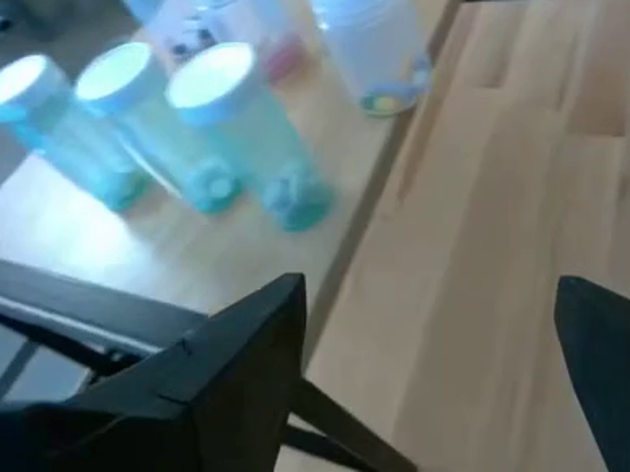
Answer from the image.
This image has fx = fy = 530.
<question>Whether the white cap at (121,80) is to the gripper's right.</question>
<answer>no</answer>
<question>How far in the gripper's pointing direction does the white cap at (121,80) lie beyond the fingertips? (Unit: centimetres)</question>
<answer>approx. 6.3 centimetres</answer>
